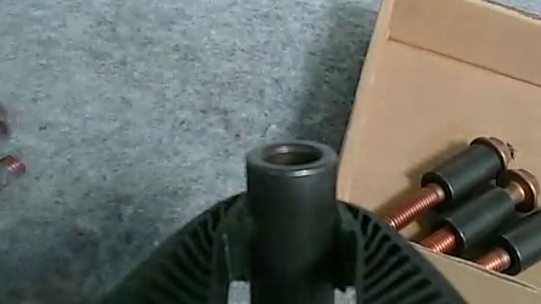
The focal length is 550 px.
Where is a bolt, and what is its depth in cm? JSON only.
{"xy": [486, 156], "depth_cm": 24.5}
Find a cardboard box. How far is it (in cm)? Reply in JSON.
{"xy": [462, 67], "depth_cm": 31.0}
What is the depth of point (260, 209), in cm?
10.3
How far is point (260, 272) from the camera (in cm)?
10.7
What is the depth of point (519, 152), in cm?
27.4
